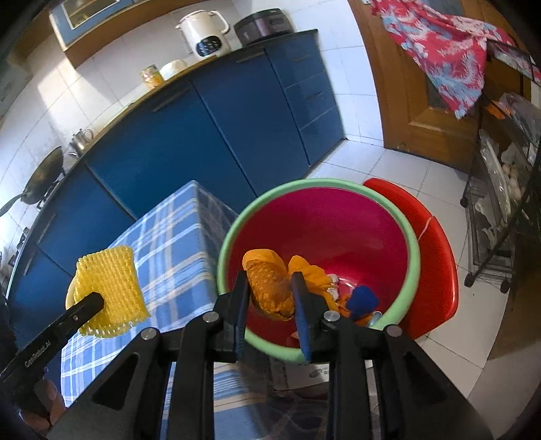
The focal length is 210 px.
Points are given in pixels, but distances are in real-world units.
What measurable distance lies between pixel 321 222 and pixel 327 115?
3.350 feet

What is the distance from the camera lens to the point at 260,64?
71.2 cm

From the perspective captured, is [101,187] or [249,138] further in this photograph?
[249,138]

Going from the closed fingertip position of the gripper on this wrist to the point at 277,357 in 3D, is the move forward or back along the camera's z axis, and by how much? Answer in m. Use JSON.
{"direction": "forward", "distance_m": 0.035}

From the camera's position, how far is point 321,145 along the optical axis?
1.151 meters

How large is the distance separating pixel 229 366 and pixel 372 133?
1352 millimetres

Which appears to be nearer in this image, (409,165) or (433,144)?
(433,144)

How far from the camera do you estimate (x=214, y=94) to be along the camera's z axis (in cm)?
66.3

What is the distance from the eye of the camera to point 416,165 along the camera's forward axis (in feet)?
2.948

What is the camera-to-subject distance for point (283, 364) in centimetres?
35.4

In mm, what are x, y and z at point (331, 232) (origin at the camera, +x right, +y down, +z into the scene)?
(109, 14, 351)

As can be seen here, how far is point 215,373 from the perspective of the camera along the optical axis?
0.154m

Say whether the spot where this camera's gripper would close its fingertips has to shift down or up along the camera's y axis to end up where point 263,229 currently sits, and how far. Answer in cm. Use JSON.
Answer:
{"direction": "up", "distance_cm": 2.8}

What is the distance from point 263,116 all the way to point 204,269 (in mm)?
799

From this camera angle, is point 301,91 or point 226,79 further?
point 301,91

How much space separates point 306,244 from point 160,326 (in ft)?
0.923

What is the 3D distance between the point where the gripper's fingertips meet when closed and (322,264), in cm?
31.8

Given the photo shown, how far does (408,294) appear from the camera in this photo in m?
0.145

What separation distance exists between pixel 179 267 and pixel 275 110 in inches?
33.52

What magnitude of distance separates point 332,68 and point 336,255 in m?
1.116

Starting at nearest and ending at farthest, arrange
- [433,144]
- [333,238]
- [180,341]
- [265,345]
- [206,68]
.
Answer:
[180,341], [265,345], [333,238], [206,68], [433,144]

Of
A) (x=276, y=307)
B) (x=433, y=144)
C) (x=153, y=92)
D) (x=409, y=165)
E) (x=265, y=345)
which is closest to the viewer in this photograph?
(x=276, y=307)

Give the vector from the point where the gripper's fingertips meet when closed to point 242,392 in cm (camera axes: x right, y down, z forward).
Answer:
(-2.5, 11.2, 0.8)

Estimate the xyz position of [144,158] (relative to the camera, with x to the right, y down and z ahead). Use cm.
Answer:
(-43.3, -22.8, 60.1)

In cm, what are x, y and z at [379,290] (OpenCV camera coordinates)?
(21.2, 12.8, 34.5)

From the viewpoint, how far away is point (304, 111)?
3.187 ft

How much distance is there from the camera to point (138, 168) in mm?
601
